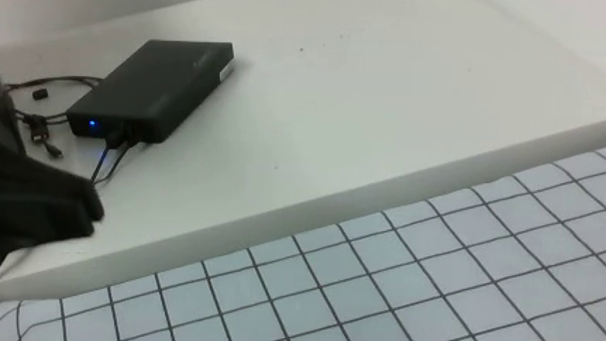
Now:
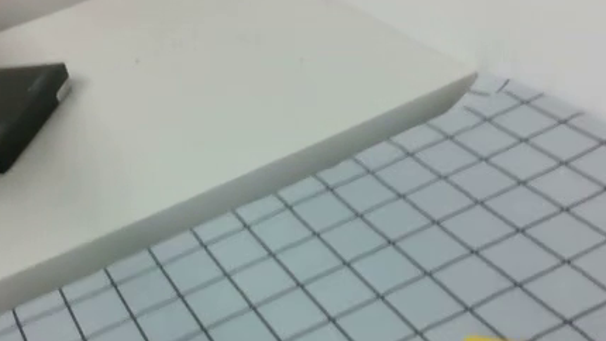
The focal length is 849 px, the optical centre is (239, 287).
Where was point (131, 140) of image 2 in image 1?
[287, 127]
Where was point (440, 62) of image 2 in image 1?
out of view
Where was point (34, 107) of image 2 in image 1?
[197, 83]
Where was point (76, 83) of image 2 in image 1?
[240, 65]
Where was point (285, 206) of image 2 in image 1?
[436, 214]
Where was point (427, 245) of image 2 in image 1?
[583, 277]
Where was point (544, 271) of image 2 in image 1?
out of view
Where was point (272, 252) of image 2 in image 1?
[417, 259]
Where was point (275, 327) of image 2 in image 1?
[412, 333]
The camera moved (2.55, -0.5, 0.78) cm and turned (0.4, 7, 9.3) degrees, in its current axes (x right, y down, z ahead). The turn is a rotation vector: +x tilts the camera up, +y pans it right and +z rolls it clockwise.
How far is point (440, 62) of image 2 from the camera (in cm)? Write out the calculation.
Match in image 1: out of view, so can't triangulate
Depth by eye ≈ 86.6 cm
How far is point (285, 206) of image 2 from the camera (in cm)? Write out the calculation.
Match in image 1: (436, 214)
Lens distortion: small
Corrected for the turn = (436, 214) rotated by (-0.4, -7, -9.3) degrees = (316, 199)
Parallax in x = 316 - 285 = 31 px
Pixels from centre = 316 - 239 = 77 px
Depth = (focal length × move right - pixels from centre × move ahead) / parallax = (849 × 2.55 - 77 × 0.78) / 31 = (2164.95 - 60.06) / 31 = 2104.89 / 31 = 67.9 cm
